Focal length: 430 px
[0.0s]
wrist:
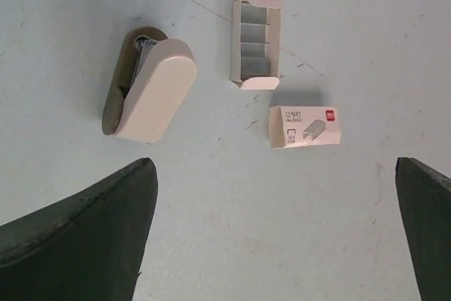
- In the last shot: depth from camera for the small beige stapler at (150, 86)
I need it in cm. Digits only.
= 20.7
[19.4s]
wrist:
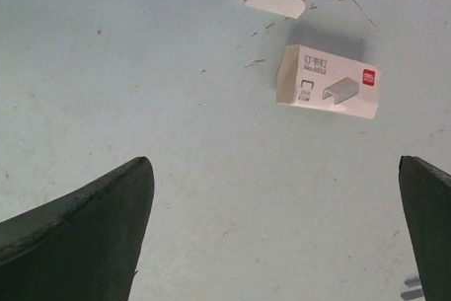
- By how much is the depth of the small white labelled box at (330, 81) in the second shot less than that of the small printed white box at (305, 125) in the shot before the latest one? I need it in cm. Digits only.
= 9.3
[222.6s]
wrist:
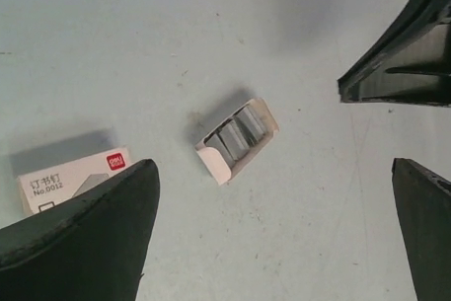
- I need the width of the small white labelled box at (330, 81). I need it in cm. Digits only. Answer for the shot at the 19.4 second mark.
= 2.8
